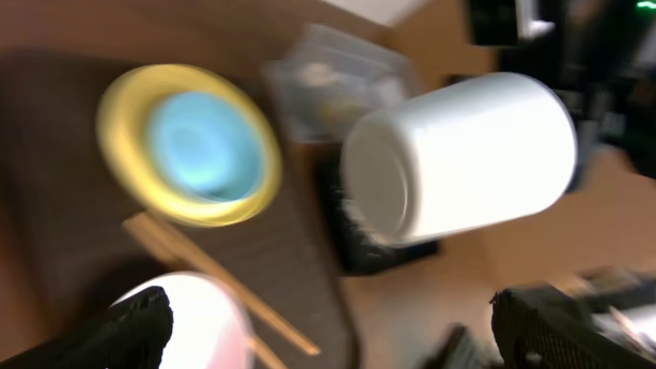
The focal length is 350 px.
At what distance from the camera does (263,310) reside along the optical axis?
0.372m

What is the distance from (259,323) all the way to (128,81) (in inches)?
10.82

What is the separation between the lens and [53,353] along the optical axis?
0.061 m

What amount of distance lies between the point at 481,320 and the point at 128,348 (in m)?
0.816

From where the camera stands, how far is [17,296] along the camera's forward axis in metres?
0.235

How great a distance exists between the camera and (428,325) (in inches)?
23.48

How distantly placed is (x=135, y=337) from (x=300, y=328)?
1.122 feet

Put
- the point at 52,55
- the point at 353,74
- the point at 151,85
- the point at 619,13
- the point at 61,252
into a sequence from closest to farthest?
the point at 619,13
the point at 61,252
the point at 52,55
the point at 151,85
the point at 353,74

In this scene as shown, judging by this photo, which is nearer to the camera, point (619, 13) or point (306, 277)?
point (619, 13)

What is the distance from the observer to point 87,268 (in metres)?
0.269

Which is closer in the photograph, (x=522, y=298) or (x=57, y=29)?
(x=522, y=298)

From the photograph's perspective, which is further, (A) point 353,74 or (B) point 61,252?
(A) point 353,74

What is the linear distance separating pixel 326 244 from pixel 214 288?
20.9 cm

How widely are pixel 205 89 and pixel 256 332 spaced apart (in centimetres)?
27.6

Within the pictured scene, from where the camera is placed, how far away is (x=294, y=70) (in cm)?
54.2

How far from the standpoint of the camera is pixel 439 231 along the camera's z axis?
145mm

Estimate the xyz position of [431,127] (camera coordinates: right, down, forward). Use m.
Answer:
(0.040, -0.022, 0.134)

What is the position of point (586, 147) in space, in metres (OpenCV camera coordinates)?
(0.142, -0.021, 0.189)

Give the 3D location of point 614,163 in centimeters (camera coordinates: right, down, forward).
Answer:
(63.4, -4.7, 75.7)

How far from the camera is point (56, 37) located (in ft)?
1.050

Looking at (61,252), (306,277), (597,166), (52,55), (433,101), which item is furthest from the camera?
(597,166)

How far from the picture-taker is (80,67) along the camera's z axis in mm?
324

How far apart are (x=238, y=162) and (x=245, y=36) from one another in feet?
0.796
